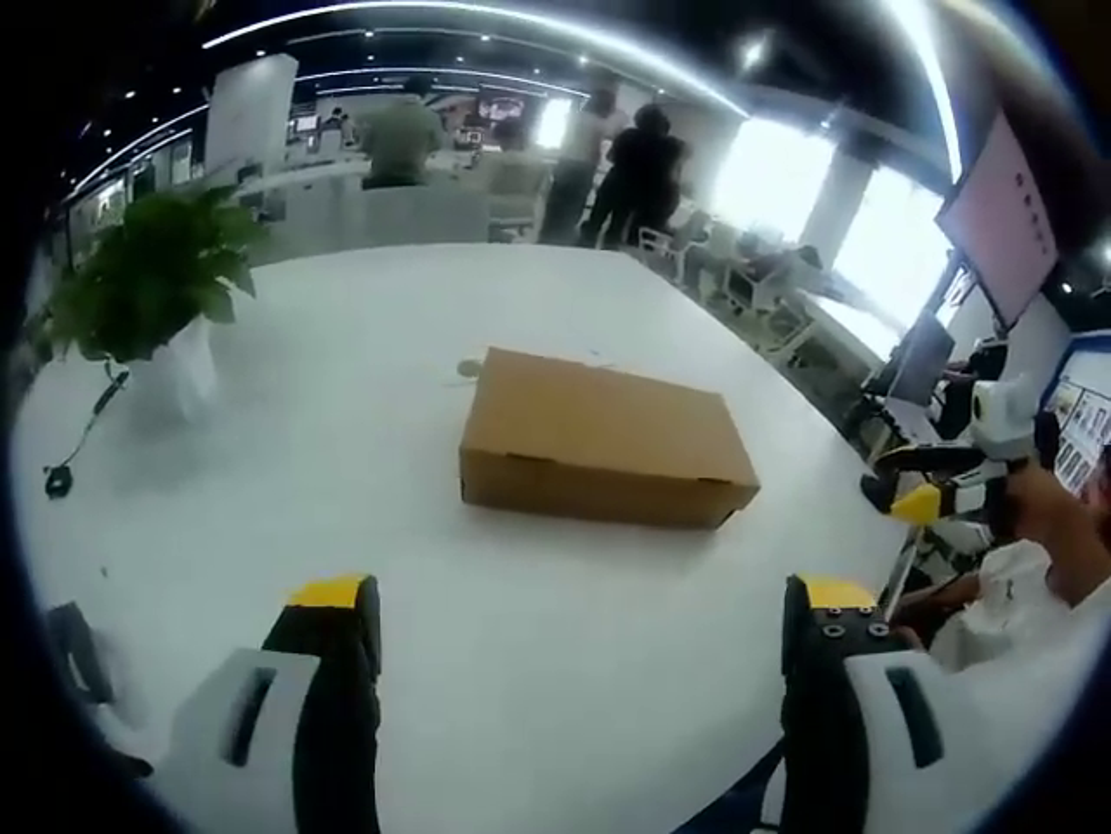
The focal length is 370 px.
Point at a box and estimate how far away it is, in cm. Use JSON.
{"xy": [565, 438], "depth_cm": 32.9}
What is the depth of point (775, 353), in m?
2.247
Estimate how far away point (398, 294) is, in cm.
62.8
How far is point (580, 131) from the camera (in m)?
2.084
